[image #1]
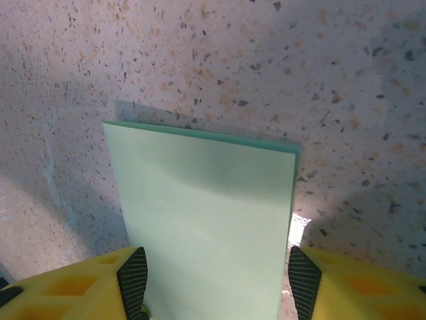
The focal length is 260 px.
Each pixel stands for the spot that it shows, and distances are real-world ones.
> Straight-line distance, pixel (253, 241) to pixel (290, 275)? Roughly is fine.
2 cm
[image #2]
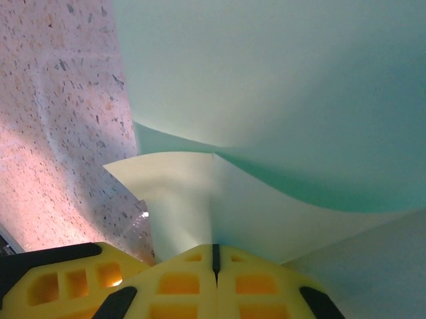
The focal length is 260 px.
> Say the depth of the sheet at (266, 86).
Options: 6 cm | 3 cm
6 cm
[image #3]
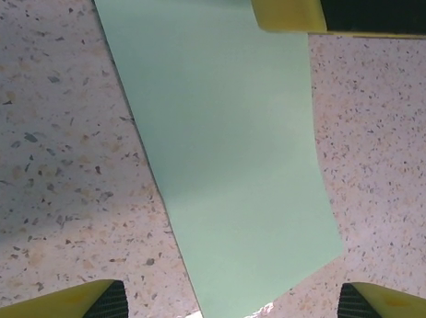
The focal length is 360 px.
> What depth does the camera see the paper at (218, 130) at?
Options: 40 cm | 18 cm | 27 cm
18 cm
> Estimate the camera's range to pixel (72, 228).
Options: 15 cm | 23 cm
15 cm
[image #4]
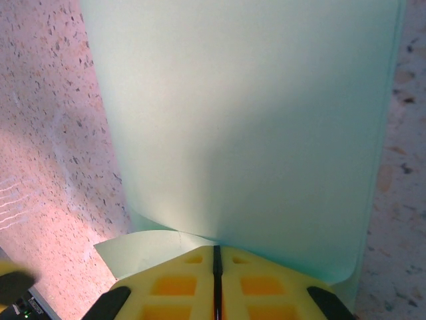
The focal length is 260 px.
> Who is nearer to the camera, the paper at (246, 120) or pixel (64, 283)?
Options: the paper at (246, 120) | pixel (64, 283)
the paper at (246, 120)
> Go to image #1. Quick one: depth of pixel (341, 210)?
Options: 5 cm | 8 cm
8 cm
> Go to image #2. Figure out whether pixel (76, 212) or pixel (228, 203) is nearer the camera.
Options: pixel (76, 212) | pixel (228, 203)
pixel (228, 203)
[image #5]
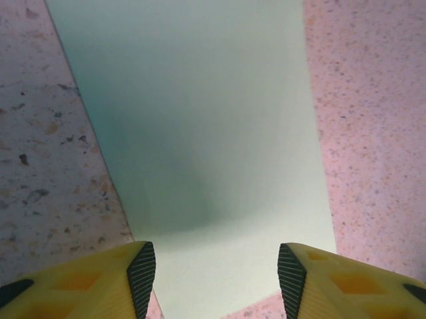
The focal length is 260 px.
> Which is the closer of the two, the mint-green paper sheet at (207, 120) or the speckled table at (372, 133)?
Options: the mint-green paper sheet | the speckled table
the mint-green paper sheet
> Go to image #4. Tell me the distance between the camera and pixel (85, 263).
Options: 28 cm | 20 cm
20 cm
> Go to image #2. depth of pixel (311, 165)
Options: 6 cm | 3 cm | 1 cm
6 cm
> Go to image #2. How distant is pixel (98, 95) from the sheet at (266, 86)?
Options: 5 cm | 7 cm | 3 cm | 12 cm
7 cm
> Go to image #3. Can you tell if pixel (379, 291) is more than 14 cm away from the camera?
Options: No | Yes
No
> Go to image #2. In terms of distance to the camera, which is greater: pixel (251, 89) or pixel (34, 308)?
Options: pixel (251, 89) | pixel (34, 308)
pixel (34, 308)
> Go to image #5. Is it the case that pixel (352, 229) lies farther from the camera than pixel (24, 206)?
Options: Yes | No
Yes
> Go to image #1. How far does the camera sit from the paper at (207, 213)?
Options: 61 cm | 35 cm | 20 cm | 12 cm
12 cm
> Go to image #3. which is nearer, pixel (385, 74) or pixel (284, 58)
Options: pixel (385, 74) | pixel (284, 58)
pixel (284, 58)
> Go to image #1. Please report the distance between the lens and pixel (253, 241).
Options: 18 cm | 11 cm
11 cm
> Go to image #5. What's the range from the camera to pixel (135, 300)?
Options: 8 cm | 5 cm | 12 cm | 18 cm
8 cm
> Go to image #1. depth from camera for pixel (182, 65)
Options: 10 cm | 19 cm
10 cm
